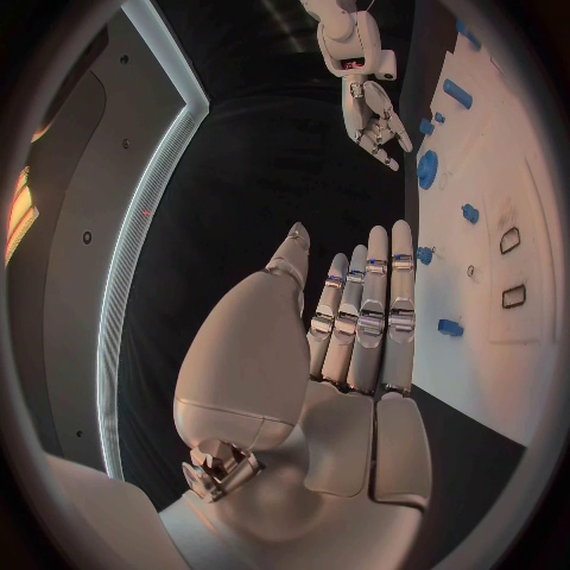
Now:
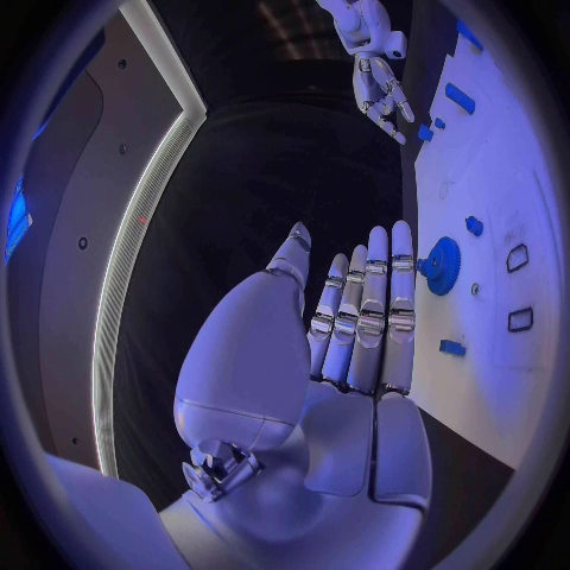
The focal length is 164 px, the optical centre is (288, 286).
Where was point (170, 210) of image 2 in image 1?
[173, 205]
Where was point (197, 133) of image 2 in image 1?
[200, 127]
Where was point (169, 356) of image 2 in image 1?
[173, 349]
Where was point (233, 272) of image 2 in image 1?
[237, 264]
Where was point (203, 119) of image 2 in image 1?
[206, 113]
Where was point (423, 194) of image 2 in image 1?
[423, 186]
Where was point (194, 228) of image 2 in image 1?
[197, 222]
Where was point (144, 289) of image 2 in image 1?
[147, 282]
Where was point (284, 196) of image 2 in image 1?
[287, 190]
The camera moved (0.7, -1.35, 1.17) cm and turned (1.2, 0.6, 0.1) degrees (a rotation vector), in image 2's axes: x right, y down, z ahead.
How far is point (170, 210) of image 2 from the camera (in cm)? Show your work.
Same point in image 1: (173, 205)
Lens distortion: too large to triangulate
Depth by eye ≈ 91.2 cm
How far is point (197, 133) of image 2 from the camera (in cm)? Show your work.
Same point in image 1: (200, 127)
Lens distortion: too large to triangulate
Depth by eye ≈ 101.3 cm
